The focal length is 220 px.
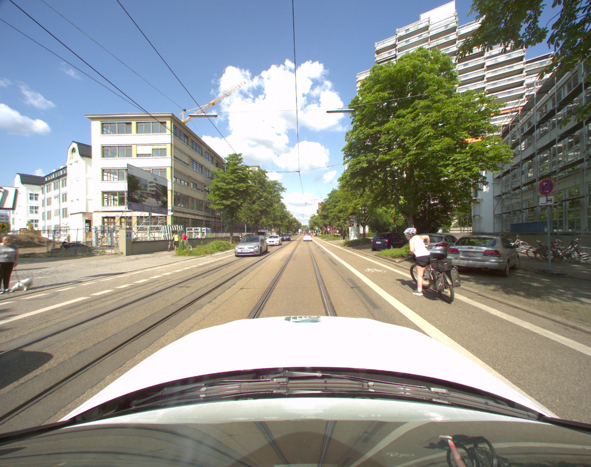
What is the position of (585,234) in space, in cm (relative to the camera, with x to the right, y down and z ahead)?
(1672, 14, 1292)

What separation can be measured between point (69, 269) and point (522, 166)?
34645 millimetres

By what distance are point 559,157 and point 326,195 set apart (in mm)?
36212

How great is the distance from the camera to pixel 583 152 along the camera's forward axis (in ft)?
38.1

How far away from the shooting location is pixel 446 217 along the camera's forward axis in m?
20.8

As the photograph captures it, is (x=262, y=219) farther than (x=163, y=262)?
Yes

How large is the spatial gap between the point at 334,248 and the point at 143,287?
17.2 m

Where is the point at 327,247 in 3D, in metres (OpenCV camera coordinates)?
(2.92, 1.60, 23.38)

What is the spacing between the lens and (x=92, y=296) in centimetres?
563

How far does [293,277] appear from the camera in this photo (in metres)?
7.52

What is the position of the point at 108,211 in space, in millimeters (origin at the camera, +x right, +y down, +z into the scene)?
(-31691, -3416, 36637)

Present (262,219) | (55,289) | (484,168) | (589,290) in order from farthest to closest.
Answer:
1. (262,219)
2. (484,168)
3. (55,289)
4. (589,290)

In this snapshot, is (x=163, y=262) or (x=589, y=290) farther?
(x=163, y=262)

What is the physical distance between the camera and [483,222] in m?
25.9

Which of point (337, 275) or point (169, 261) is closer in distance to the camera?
point (337, 275)

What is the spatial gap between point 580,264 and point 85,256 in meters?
28.6

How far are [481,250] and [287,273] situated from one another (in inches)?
266

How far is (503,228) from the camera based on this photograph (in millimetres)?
24548

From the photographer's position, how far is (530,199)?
1936 centimetres

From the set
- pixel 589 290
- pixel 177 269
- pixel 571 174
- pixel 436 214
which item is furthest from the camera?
pixel 436 214

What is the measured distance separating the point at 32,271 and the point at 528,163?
34.2 metres

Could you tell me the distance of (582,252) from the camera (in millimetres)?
10510

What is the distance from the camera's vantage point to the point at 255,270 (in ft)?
29.4
